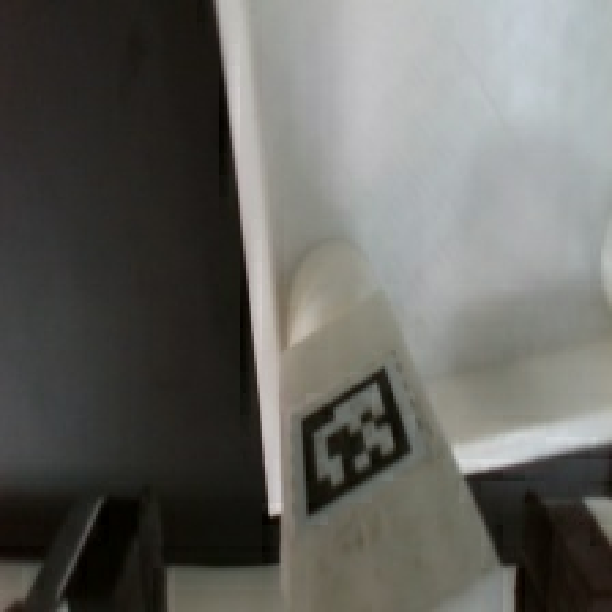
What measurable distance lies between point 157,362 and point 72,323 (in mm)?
29

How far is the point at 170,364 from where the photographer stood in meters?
0.155

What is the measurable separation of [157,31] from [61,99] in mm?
32

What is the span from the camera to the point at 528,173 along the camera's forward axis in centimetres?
15.0

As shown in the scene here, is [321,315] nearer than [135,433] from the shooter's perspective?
Yes

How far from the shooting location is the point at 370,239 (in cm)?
15.0

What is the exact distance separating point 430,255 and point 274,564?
93 millimetres

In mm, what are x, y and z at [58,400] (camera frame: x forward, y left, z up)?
(154, 90, -20)

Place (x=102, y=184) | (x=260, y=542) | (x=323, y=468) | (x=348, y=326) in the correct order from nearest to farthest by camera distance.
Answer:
(x=323, y=468) < (x=348, y=326) < (x=102, y=184) < (x=260, y=542)

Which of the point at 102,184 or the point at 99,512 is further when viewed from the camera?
the point at 102,184

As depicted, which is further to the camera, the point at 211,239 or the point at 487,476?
the point at 487,476

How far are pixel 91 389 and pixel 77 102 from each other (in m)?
0.056

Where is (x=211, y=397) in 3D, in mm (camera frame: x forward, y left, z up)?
(159, 36, -20)

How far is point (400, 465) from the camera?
7.7 cm

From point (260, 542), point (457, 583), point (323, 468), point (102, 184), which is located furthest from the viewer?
point (260, 542)

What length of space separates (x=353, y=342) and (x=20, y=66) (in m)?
0.112

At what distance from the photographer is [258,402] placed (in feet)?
0.528

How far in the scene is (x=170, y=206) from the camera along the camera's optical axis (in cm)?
14.3

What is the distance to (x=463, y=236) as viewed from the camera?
0.152m

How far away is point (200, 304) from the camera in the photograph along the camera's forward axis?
0.151 m

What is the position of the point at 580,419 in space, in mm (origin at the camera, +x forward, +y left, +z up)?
(147, -92, -23)

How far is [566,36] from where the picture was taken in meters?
0.141
